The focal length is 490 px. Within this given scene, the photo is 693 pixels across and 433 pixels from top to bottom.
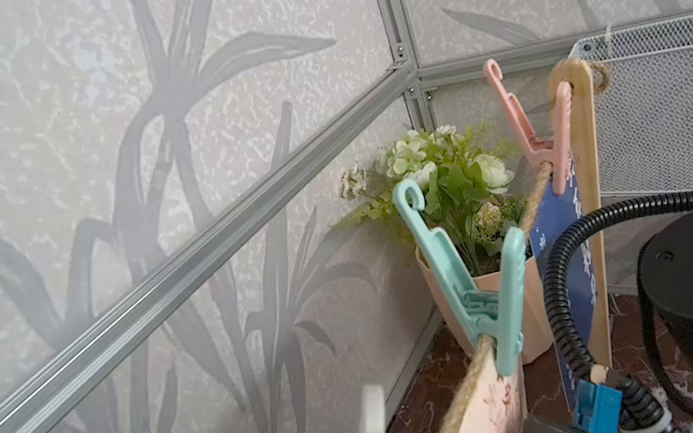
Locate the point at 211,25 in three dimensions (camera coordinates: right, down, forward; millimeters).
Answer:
(-141, -189, 521)

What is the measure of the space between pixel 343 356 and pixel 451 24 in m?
0.50

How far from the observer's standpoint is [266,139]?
0.58 metres

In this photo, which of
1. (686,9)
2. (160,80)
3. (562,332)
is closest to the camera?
(562,332)

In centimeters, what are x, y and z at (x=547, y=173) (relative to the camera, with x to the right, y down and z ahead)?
(11.4, -2.3, 26.8)

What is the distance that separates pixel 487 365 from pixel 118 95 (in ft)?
1.30

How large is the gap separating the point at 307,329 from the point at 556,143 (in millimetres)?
436

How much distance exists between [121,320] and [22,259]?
0.276 ft

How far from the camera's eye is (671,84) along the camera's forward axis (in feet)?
2.06

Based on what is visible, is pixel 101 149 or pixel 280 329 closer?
pixel 101 149

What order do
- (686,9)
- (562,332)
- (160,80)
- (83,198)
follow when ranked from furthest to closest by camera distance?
1. (686,9)
2. (160,80)
3. (83,198)
4. (562,332)

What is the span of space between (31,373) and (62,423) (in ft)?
0.16

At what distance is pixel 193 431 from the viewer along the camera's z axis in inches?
19.81

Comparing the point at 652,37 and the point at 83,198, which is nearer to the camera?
the point at 83,198

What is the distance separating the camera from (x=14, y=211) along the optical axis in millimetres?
379

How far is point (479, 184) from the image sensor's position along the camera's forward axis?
0.63 meters

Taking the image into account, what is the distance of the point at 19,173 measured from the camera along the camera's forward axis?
1.251ft

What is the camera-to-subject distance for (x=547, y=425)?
0.17 metres

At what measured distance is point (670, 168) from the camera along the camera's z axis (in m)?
0.68

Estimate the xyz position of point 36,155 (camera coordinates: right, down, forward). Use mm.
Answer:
(-240, -45, 391)

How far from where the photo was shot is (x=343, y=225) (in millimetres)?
695

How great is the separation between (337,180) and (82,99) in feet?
1.12
